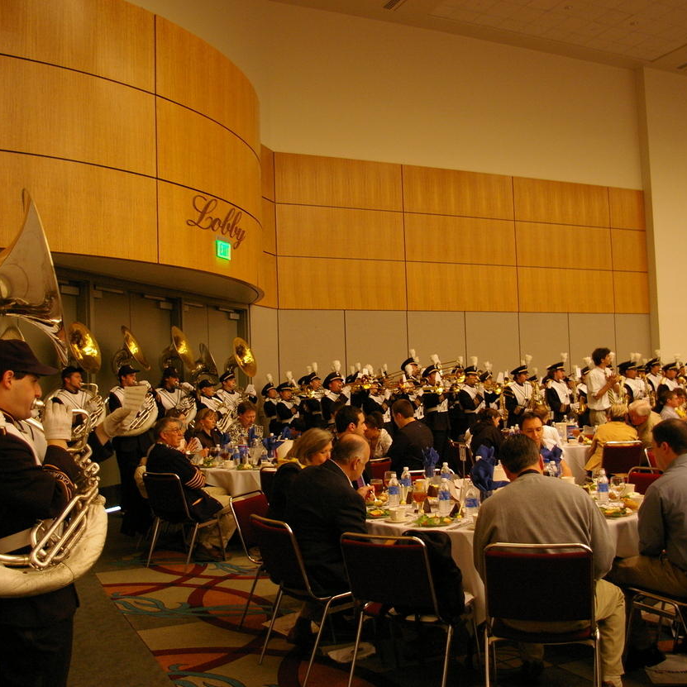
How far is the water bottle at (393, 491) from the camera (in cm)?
498.0
